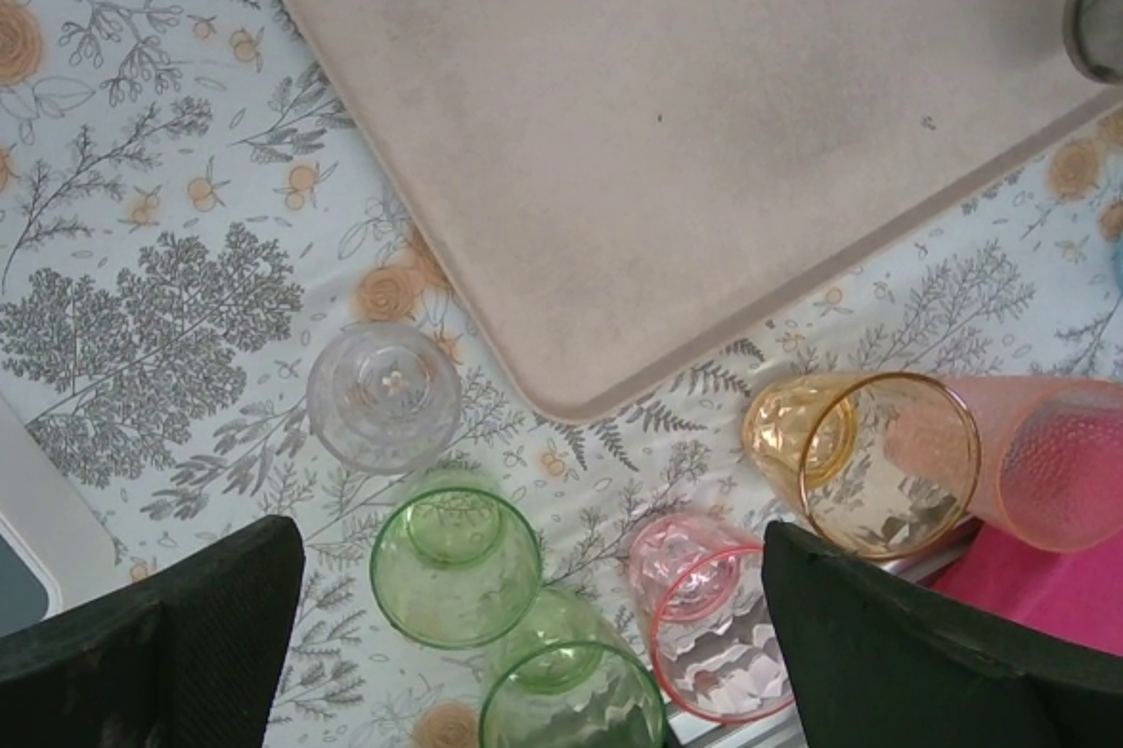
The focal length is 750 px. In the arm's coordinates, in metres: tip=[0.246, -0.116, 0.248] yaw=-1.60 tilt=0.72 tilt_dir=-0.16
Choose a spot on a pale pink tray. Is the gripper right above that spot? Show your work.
Pale pink tray: pixel (634, 165)
Going straight down, the gripper lands at: (482, 402)
Offset right in the image ≈ 0.076 m
Offset up in the image ≈ 0.117 m
Image right, in the arm's axes = (cos(yaw), sin(yaw)) = (cos(-1.60), sin(-1.60)) = (-0.029, -1.000)
Image up, in the arm's axes = (-sin(yaw), cos(yaw)) = (1.000, -0.029)
Move = offset right × image right + offset up × image up = 0.076 × (-0.029, -1.000) + 0.117 × (1.000, -0.029) = (0.115, -0.079) m
Target = tip + move = (0.246, -0.116) + (0.115, -0.079) = (0.361, -0.195) m
Length of the move = √(0.115² + (-0.079)²) = 0.140 m
Lined up (within 0.02 m)? 0.140 ≥ 0.02, so no
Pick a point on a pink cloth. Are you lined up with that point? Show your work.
Pink cloth: pixel (1079, 599)
Going straight down, the gripper lands at: (482, 402)
Offset right in the image ≈ 0.308 m
Offset up in the image ≈ -0.103 m
Image right, in the arm's axes = (cos(yaw), sin(yaw)) = (cos(-1.60), sin(-1.60)) = (-0.029, -1.000)
Image up, in the arm's axes = (-sin(yaw), cos(yaw)) = (1.000, -0.029)
Move = offset right × image right + offset up × image up = 0.308 × (-0.029, -1.000) + (-0.103) × (1.000, -0.029) = (-0.112, -0.305) m
Target = tip + move = (0.246, -0.116) + (-0.112, -0.305) = (0.134, -0.421) m
Length of the move = √((-0.112)² + (-0.305)²) = 0.325 m
Lined up (within 0.02 m)? 0.325 ≥ 0.02, so no
